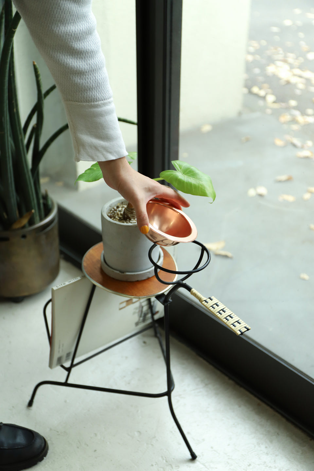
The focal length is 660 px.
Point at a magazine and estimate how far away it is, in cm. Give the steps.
Location: (98, 321)
Opposite edges: (52, 327), (161, 304)
Span in pixels = √((161 − 52)² + (327 − 304)²) = 111 px
Actual span ≈ 22.2 cm
Distance = focal length × actual span / span in pixels = 660 × 22.2 / 111 = 132.0 cm
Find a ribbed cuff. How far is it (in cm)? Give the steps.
Location: (95, 131)
Opposite edges: (78, 103), (112, 159)
Span in pixels = √((112 − 78)² + (159 − 103)²) = 66 px
Actual span ≈ 10.2 cm
Distance = focal length × actual span / span in pixels = 660 × 10.2 / 66 = 102.0 cm
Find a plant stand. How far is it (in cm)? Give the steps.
Location: (144, 291)
Opposite edges: (29, 406), (208, 252)
Span in pixels = √((208 − 29)² + (406 − 252)²) = 236 px
Actual span ≈ 41.9 cm
Distance = focal length × actual span / span in pixels = 660 × 41.9 / 236 = 117.2 cm
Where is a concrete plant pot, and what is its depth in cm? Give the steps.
Location: (126, 249)
Opposite edges: (104, 205), (141, 279)
Span in pixels = √((141 − 104)² + (279 − 205)²) = 83 px
Actual span ≈ 14.5 cm
Distance = focal length × actual span / span in pixels = 660 × 14.5 / 83 = 115.3 cm
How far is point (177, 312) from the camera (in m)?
1.518
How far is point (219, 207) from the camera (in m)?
1.389
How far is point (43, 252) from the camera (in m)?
1.595
